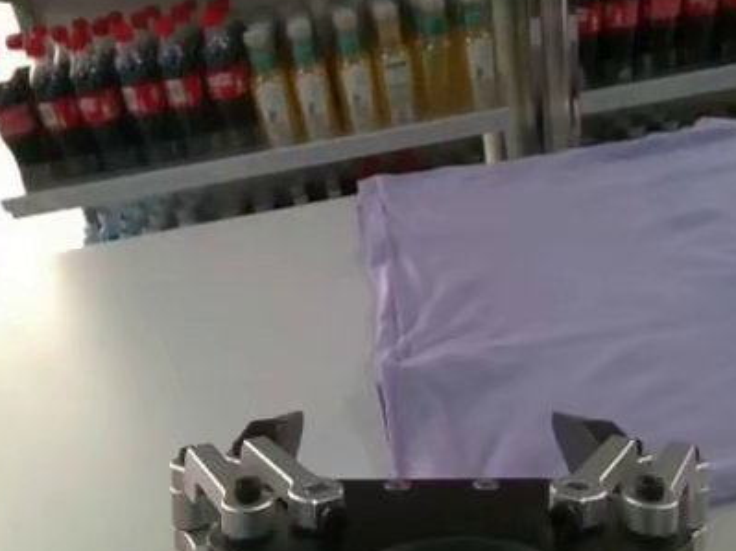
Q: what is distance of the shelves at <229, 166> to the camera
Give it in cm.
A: 106
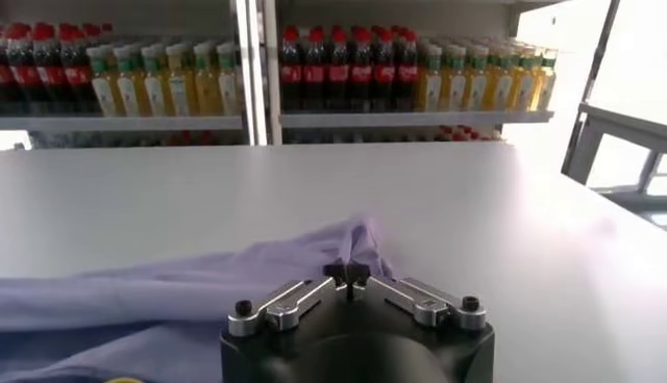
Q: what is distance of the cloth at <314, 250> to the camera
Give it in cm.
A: 30
